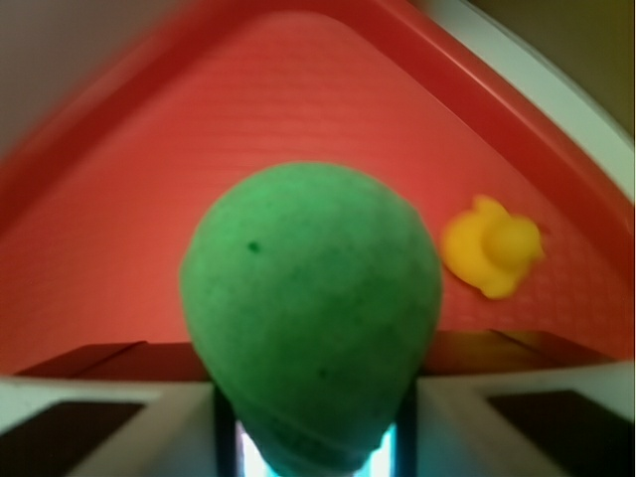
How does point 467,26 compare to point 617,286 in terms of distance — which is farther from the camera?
point 467,26

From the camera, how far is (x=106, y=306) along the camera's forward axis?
143 millimetres

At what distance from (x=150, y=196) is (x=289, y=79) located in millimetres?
85

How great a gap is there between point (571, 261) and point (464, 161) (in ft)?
0.20

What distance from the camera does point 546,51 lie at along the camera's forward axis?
150 mm

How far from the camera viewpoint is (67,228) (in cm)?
14.9

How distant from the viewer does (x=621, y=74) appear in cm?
12.9

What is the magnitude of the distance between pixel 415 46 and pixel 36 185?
0.18 meters

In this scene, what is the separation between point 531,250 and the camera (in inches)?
4.02

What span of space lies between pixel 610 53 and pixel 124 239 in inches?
9.38

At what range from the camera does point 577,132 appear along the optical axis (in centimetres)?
14.2

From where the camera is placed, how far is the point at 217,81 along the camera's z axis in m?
0.16

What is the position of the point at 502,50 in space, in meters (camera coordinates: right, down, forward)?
(0.099, -0.096, 0.153)

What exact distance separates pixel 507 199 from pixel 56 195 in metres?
0.20

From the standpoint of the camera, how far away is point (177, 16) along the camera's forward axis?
137 millimetres

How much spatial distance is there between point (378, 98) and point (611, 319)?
0.14 metres

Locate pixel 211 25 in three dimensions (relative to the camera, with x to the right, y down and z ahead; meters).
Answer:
(-0.042, -0.101, 0.146)

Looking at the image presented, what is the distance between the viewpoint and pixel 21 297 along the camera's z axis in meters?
0.15

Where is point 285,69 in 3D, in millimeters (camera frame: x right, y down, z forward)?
(-8, -83, 154)
